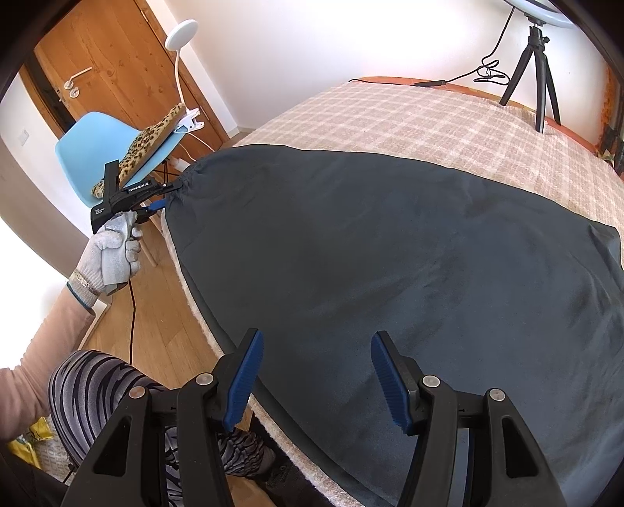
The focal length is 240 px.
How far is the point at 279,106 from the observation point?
0.935 metres

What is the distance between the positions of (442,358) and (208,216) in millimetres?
294

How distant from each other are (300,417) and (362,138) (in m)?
0.317

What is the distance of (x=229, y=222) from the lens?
0.259 metres

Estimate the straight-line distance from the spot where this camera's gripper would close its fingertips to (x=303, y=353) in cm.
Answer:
3.4

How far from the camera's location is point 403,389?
0.237ft

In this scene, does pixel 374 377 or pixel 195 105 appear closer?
pixel 374 377

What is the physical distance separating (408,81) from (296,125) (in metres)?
0.313

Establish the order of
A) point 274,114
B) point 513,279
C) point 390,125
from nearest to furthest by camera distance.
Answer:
point 513,279 → point 390,125 → point 274,114

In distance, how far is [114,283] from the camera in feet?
0.869

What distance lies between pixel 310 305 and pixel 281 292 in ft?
0.091

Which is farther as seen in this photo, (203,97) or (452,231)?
(203,97)

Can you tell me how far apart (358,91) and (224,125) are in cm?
139.0

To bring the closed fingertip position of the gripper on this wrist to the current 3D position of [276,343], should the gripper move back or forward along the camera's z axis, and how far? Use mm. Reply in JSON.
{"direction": "forward", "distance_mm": 37}

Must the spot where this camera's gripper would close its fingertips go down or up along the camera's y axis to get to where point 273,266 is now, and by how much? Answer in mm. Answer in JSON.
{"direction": "up", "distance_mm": 40}

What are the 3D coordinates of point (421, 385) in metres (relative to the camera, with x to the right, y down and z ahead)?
(0.038, 0.041, 0.072)

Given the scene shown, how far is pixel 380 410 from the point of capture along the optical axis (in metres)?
0.122

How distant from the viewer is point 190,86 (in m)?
1.041

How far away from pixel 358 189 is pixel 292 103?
0.925m

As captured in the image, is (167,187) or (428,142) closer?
(428,142)

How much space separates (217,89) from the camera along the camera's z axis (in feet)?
3.832

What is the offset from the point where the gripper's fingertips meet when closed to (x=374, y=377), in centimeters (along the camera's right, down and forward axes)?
(3.5, 2.9, 0.4)

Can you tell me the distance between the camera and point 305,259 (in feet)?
0.641

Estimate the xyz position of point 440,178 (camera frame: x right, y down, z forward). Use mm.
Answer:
(115, -84, 186)

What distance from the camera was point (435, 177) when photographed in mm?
189

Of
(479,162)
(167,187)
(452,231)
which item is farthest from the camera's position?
(167,187)

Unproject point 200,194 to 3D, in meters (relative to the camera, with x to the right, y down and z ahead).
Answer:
(-0.179, -0.119, 0.334)
